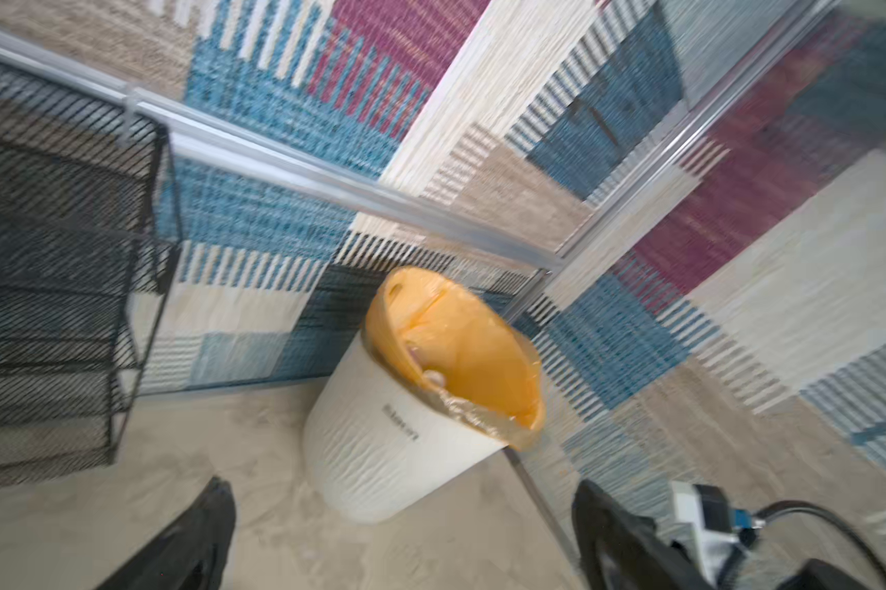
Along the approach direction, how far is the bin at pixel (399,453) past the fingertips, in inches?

9.1 inches

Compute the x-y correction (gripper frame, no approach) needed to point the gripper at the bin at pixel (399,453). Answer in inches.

0.4 inches left; 10.0 inches down

